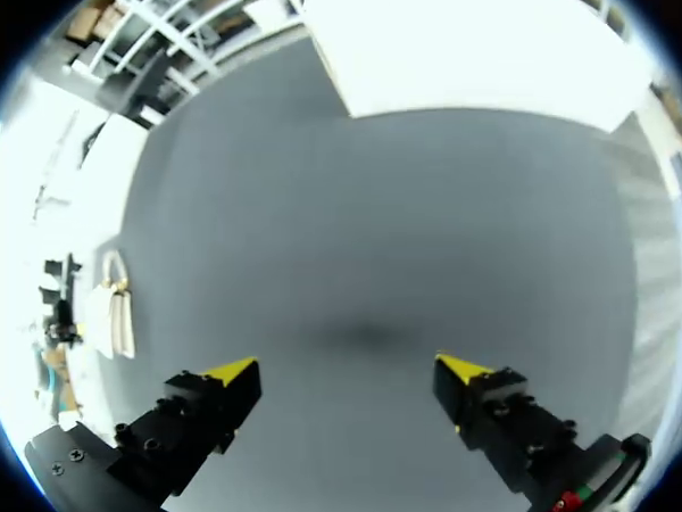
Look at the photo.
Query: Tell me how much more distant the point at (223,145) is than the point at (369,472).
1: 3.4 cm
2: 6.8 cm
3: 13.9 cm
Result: 3
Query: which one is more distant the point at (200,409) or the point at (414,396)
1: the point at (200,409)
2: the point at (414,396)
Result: 2
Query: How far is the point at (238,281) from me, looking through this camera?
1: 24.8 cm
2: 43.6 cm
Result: 1
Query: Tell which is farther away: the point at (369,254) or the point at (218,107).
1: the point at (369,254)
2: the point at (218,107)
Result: 2
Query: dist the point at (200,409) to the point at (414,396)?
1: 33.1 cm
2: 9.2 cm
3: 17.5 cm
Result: 3
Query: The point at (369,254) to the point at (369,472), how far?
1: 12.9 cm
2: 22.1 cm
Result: 2
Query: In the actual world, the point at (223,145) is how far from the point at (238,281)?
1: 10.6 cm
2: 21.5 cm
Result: 2
